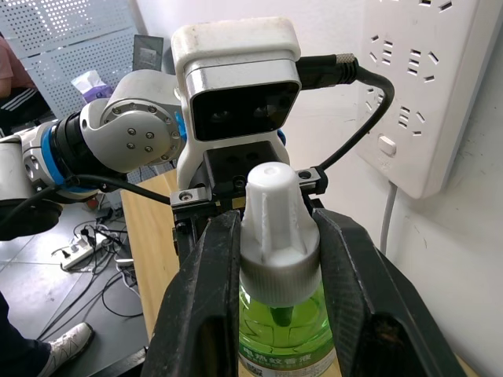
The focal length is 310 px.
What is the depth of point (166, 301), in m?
0.063
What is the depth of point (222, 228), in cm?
8.3
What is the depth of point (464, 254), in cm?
27.4
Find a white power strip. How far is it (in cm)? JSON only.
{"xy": [81, 249], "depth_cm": 136.1}
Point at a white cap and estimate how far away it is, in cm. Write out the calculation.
Location: (280, 235)
Edges: (280, 162), (280, 306)
Apparent size = 306 − 162 = 144 px
True size ≈ 4.3 cm
Distance from the camera = focal length × true size ÷ apparent size = 310 × 4.3 ÷ 144 = 9.3 cm
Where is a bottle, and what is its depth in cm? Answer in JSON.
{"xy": [285, 334], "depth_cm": 10.6}
